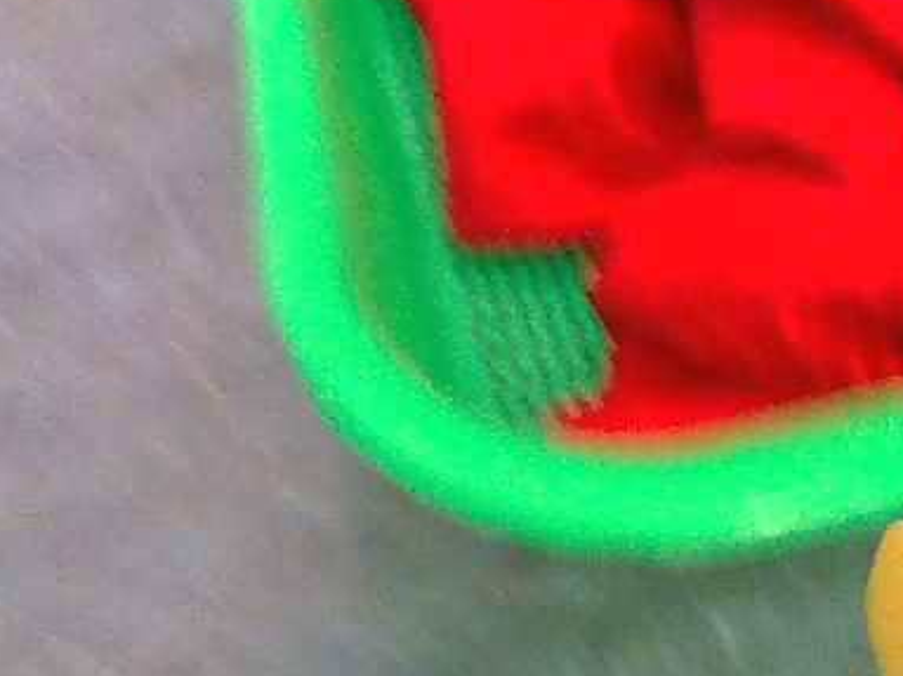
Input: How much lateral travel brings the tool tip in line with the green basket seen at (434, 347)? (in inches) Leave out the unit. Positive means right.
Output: 0.3
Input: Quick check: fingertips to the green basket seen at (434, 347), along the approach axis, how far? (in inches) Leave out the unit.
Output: 5.8
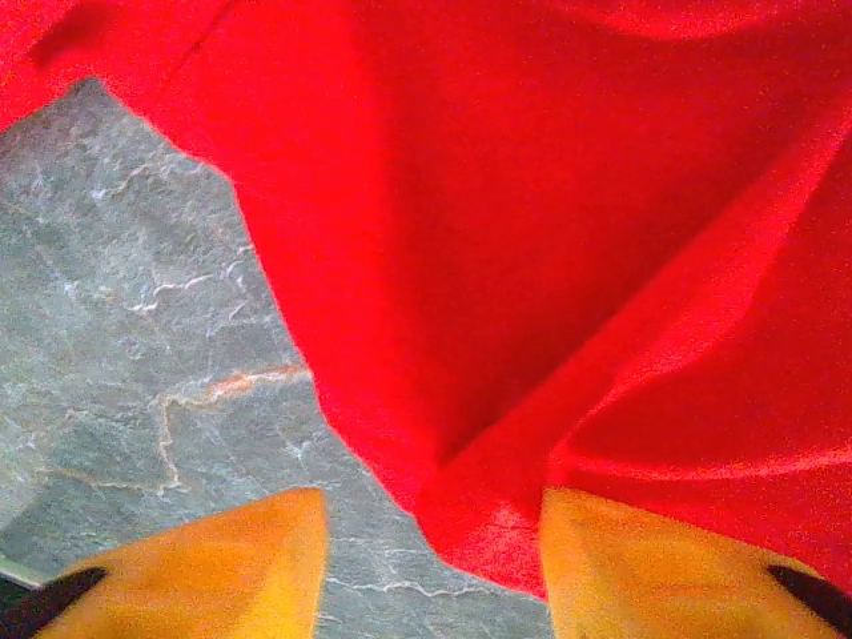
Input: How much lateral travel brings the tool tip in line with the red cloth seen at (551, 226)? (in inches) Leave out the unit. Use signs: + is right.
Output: 0.7
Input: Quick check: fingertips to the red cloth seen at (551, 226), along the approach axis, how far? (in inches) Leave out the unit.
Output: 0.5
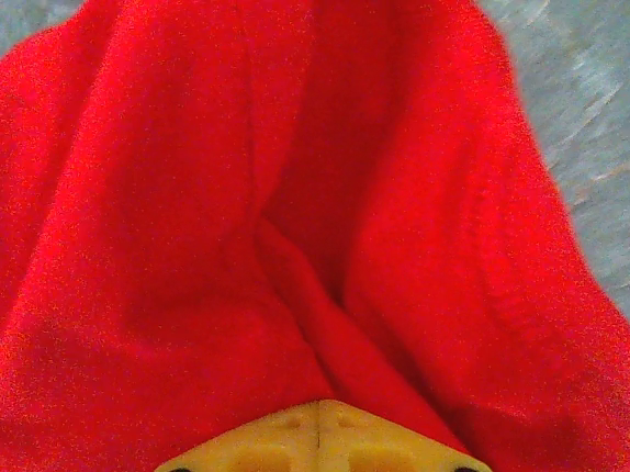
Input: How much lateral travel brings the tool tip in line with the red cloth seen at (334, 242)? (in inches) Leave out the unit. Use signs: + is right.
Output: 0.1
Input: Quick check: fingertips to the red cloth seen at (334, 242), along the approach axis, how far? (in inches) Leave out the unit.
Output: 0.7
